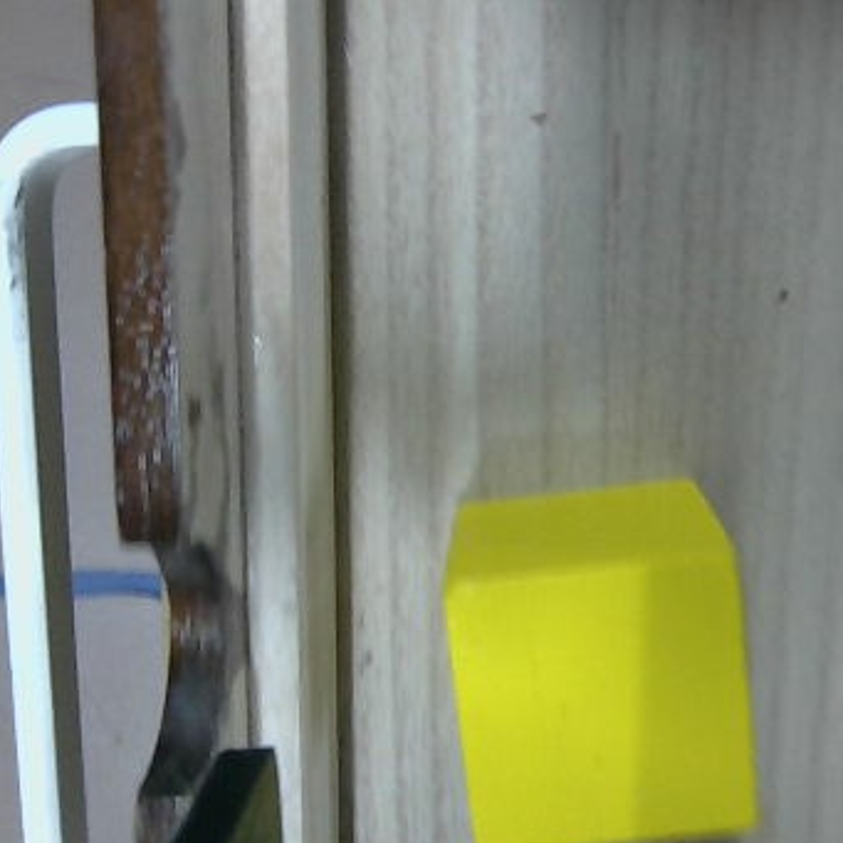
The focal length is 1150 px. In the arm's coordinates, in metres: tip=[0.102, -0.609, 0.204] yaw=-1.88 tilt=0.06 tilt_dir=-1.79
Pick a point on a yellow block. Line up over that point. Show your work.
Yellow block: pixel (589, 601)
Where the gripper would land: (598, 685)
Error right in the picture ≈ -0.001 m
Error up in the picture ≈ 0.014 m
Picture right, in the arm's axes = (cos(yaw), sin(yaw)) = (cos(-1.88), sin(-1.88)) = (-0.304, -0.953)
Picture up, in the arm's axes = (-sin(yaw), cos(yaw)) = (0.953, -0.304)
Move = error right · picture right + error up · picture up = -0.001 · (-0.304, -0.953) + 0.014 · (0.953, -0.304) = (0.014, -0.003) m
Goal = tip + move = (0.102, -0.609) + (0.014, -0.003) = (0.116, -0.612) m
Length of the move = √(0.014² + (-0.003)²) = 0.014 m
Lined up before the move (within 0.02 m)? 0.014 < 0.02, so yes
